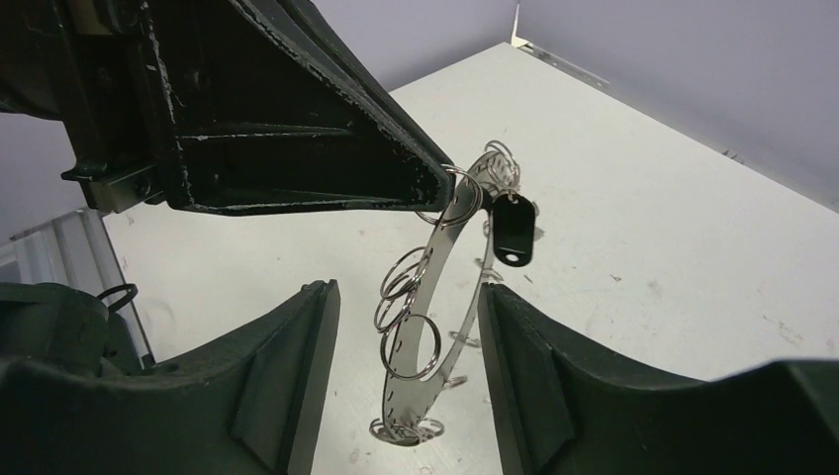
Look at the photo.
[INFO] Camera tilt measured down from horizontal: 50 deg
